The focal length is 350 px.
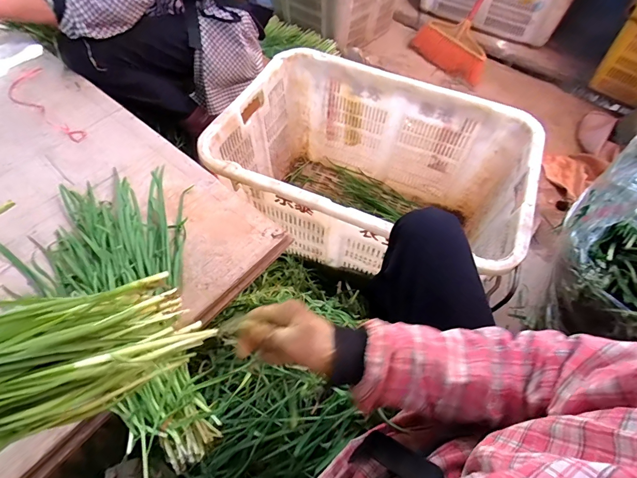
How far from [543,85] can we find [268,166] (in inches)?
47.23

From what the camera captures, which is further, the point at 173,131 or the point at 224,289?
the point at 173,131

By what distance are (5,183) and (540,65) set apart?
5.802 feet

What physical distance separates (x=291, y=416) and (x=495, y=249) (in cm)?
50.7

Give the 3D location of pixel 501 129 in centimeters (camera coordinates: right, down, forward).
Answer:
(43.4, -26.0, 84.0)

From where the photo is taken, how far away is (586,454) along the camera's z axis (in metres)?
0.239

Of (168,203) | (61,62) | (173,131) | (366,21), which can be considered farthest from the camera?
(366,21)

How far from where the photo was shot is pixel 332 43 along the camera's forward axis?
54.47 inches

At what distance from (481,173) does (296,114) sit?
557mm

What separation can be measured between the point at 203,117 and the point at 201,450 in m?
0.848

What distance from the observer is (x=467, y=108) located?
84.7 cm

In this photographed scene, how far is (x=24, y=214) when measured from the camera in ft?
1.868

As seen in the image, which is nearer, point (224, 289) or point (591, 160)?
point (224, 289)

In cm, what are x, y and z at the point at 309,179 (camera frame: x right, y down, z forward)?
(-2.9, -19.1, 113.3)

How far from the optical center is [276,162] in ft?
3.554

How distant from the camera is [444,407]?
14.80 inches

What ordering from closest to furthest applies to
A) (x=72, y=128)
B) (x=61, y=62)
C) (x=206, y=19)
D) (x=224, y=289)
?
1. (x=224, y=289)
2. (x=72, y=128)
3. (x=61, y=62)
4. (x=206, y=19)

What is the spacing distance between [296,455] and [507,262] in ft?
1.506

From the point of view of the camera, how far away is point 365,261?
78.4 cm

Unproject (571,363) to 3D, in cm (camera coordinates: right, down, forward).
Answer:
(22.7, 11.2, 31.9)

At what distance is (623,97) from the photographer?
4.358ft

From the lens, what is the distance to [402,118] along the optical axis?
0.945 metres

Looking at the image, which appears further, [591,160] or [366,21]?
[366,21]
